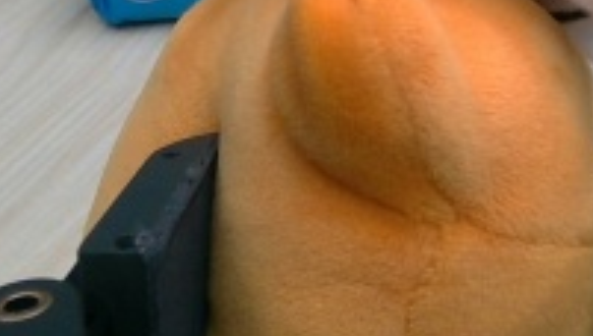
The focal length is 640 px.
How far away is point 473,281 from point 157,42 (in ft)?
0.883

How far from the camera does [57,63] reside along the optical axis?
0.311 m

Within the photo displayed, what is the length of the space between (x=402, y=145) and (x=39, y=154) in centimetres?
22.4

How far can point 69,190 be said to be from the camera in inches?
9.92

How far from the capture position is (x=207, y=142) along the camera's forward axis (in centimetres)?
9.3

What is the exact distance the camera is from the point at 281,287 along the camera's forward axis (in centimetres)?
8.1

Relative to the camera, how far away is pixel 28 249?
233 millimetres

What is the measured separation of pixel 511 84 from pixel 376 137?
19 millimetres

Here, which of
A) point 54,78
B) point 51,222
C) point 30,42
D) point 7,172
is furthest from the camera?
point 30,42

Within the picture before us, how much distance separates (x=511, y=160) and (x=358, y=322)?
0.090 ft

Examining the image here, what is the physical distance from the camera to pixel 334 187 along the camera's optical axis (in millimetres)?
81

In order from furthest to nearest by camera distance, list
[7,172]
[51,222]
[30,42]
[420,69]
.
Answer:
[30,42], [7,172], [51,222], [420,69]

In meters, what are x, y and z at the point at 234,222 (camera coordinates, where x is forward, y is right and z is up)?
(0.085, -0.008, -0.007)

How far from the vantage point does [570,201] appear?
0.081 metres

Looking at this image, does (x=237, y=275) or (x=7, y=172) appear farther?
(x=7, y=172)

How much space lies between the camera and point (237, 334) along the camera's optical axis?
0.084 m

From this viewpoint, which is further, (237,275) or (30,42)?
(30,42)

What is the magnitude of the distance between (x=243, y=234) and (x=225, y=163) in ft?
0.035

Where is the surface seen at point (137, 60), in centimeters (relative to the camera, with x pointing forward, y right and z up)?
(31.0, -7.5, 5.2)

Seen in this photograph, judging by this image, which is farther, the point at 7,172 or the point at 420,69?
the point at 7,172

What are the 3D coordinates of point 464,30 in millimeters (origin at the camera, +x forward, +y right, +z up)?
(80, 22, 18)

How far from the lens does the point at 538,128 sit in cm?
7.9

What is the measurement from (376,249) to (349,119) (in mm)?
16
